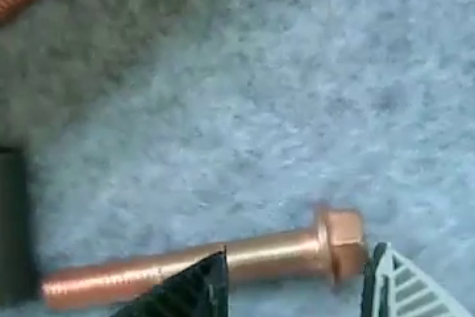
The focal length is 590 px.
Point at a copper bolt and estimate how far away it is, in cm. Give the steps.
Location: (326, 250)
Edge pixels: (62, 270), (364, 241)
Apparent size = √((364 - 62)² + (270 - 241)²) = 303 px
Real size ≈ 6.9 cm
Distance = focal length × real size / apparent size = 590 × 6.9 / 303 = 13.4 cm
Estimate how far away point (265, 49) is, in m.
0.126
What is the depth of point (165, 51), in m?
0.128
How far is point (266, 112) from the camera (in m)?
0.128
